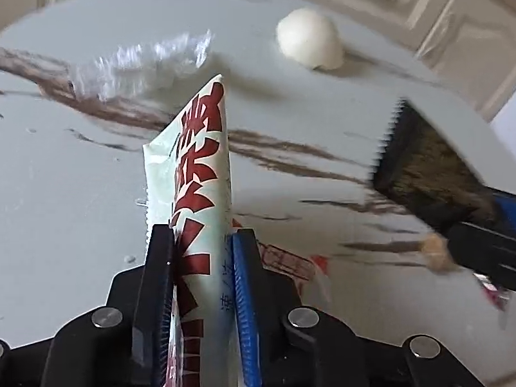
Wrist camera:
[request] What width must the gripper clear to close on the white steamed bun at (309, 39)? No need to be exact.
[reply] About 57 mm, judging by the image.
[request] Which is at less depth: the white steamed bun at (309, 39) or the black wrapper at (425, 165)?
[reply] Pretty sure it's the black wrapper.
